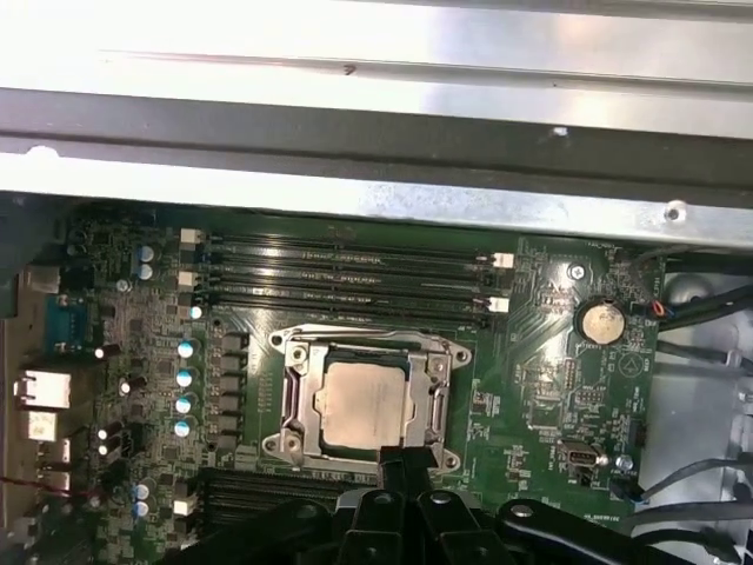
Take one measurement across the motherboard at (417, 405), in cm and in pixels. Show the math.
True span ≈ 30.4 cm
Edge pixels: (24, 374), (644, 424)
Span in pixels = √((644 − 24)² + (424 − 374)²) = 622 px
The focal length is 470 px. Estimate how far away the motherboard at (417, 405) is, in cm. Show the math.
Depth = focal length × true span / span in pixels = 470 × 30.4 / 622 = 23.0 cm
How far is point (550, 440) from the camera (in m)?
0.240
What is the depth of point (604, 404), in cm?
23.7
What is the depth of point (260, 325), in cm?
24.1
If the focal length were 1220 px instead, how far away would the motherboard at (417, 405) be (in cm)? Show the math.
Depth = focal length × true span / span in pixels = 1220 × 30.4 / 622 = 59.6 cm
